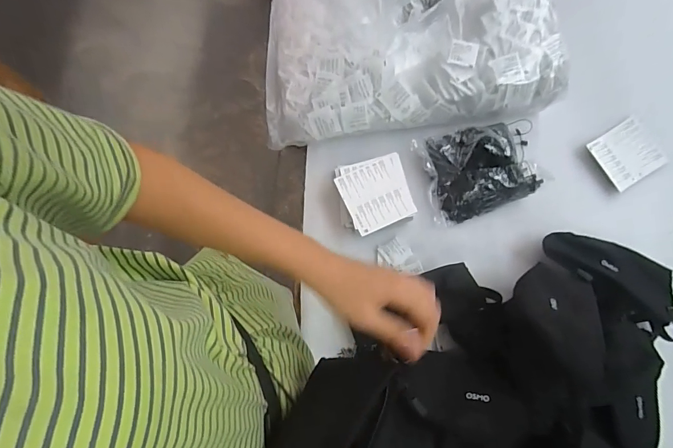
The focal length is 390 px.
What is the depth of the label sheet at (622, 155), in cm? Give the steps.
Edge pixels: (602, 172), (653, 138)
Real span ≈ 9.4 cm
Span in the image = √((653 - 602)² + (172 - 138)²) = 61 px
Depth = focal length · real span / span in the image = 390 · 9.4 / 61 = 60.1 cm
